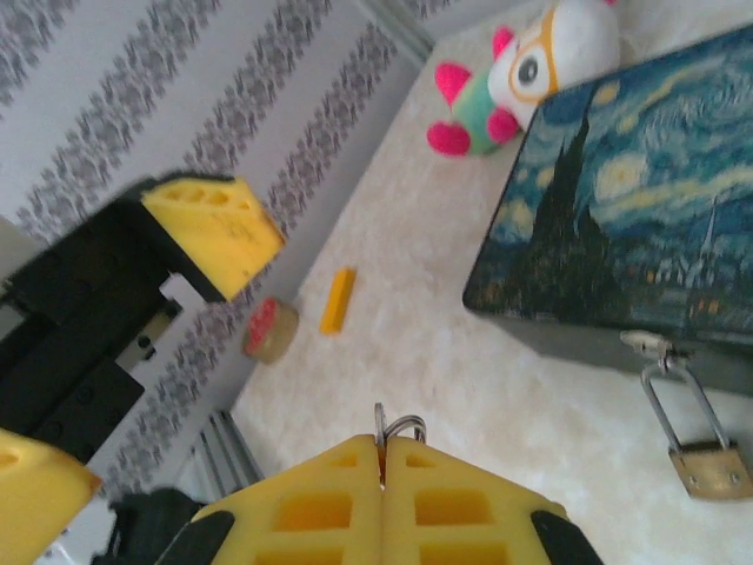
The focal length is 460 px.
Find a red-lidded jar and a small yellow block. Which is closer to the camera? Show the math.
Red-lidded jar: at (273, 323), depth ≈ 66.0 cm
Small yellow block: at (333, 318), depth ≈ 58.5 cm
Depths: 58.5 < 66.0
Closer to the camera: small yellow block
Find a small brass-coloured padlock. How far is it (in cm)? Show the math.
Location: (712, 470)
Edges: (655, 363), (728, 499)
Apparent size = √((728 − 655)² + (499 − 363)²) = 154 px
Real size ≈ 7.0 cm
Depth = focal length × real size / apparent size = 460 × 7.0 / 154 = 20.9 cm
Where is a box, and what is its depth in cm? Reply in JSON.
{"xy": [620, 232], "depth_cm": 24.0}
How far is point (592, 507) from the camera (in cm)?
26.9
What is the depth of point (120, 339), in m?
0.201
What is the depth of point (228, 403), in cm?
78.1
